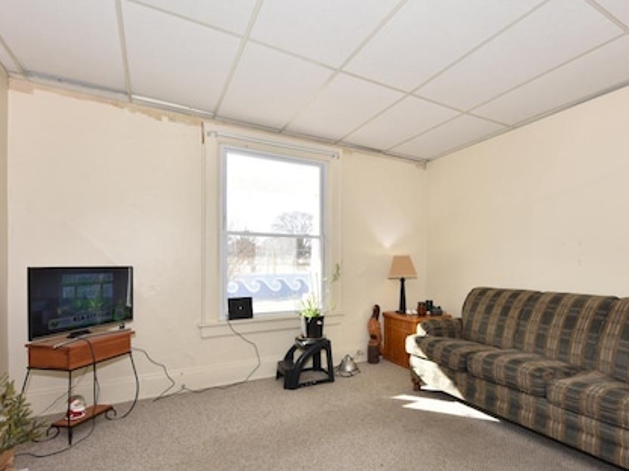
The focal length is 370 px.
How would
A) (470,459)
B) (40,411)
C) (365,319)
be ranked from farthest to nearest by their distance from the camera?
(365,319) > (40,411) > (470,459)

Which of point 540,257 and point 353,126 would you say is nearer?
point 540,257

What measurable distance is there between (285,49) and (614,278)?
298cm

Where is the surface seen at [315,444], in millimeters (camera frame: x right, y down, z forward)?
(20, 1380, 2345)

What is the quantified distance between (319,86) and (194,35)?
938 millimetres

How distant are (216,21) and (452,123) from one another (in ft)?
7.39

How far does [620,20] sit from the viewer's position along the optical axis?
195cm

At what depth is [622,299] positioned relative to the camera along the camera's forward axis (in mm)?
2391

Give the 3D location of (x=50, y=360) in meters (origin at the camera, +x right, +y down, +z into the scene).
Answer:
(-1.68, 0.83, 2.64)

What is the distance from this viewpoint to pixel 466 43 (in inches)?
90.4

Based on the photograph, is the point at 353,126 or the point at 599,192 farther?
the point at 353,126

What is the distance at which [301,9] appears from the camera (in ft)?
7.09

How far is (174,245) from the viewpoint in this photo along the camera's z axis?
3.59m

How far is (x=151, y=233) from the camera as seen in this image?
352 cm

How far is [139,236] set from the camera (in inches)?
137

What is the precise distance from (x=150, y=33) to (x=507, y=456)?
3.40 meters

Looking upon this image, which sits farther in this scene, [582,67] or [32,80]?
[32,80]

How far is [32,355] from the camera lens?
2699mm

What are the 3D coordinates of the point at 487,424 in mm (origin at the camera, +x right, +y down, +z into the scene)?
(1290, 1410, 2470)

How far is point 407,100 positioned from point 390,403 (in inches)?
102

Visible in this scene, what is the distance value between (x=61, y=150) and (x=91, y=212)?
0.51 m

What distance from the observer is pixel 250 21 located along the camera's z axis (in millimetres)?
2314

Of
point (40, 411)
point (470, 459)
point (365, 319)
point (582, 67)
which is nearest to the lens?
point (470, 459)
